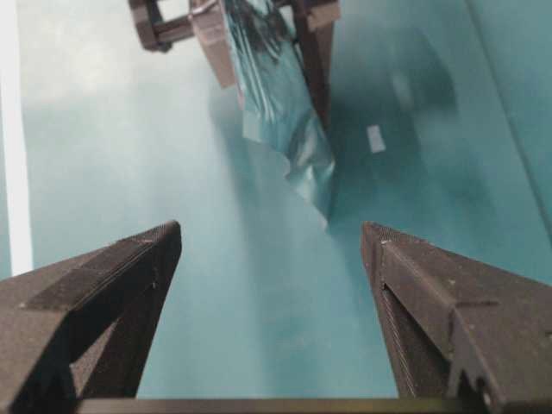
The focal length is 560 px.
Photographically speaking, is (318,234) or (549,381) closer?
(549,381)

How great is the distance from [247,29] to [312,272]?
7.14 inches

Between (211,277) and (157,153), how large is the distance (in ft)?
0.32

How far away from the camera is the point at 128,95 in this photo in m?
0.41

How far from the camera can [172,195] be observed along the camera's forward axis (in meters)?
0.39

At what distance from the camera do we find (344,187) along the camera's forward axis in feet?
1.21

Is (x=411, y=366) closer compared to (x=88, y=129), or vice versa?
(x=411, y=366)

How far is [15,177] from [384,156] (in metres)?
0.26

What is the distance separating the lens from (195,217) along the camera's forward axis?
1.241 feet

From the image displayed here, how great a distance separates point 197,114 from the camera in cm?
39.8

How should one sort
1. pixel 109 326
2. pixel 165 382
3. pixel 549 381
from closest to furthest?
pixel 549 381, pixel 109 326, pixel 165 382

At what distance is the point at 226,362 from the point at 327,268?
0.09m

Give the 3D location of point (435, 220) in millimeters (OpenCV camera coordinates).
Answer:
(103, 3, 355)

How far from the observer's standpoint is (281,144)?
0.20 m

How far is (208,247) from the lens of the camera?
37.2 cm

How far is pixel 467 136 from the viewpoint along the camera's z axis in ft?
1.20

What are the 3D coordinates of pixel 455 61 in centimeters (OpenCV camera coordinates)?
(12.4, -10.4, 38.0)

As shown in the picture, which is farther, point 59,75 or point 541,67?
point 59,75

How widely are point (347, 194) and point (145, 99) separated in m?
0.16

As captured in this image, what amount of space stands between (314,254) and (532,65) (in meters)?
0.19

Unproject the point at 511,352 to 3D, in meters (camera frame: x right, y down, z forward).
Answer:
(0.033, 0.019, 0.077)

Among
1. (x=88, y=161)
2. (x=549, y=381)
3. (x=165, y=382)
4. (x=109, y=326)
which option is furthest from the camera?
(x=88, y=161)

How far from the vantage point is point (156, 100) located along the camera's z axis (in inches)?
15.97
